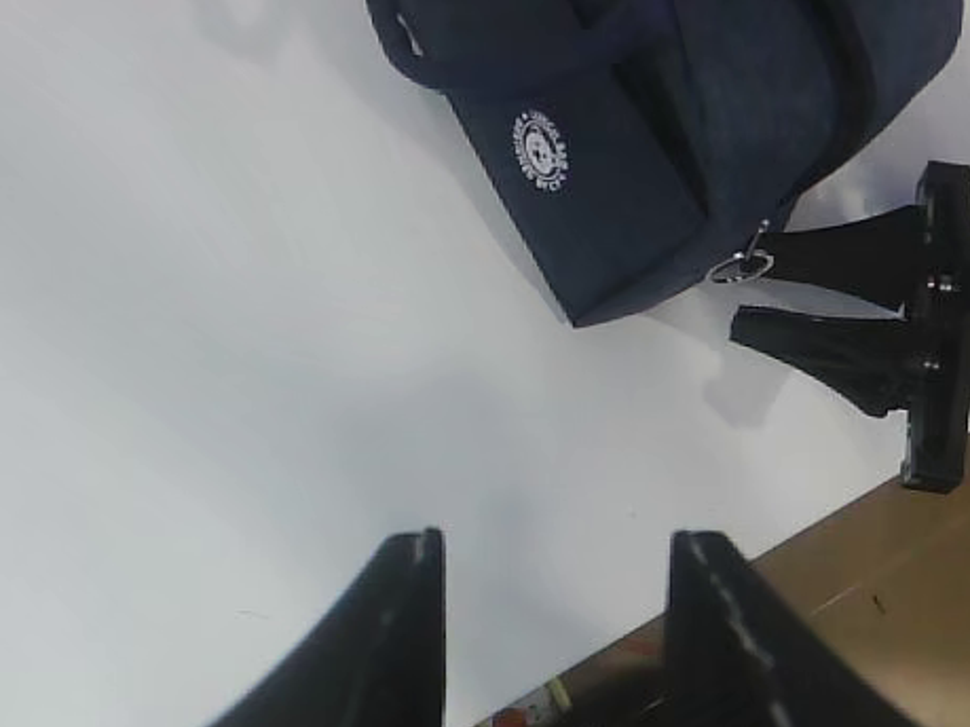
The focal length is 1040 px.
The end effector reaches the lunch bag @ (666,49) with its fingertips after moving 35mm to the right, 43mm up and 229mm forward.
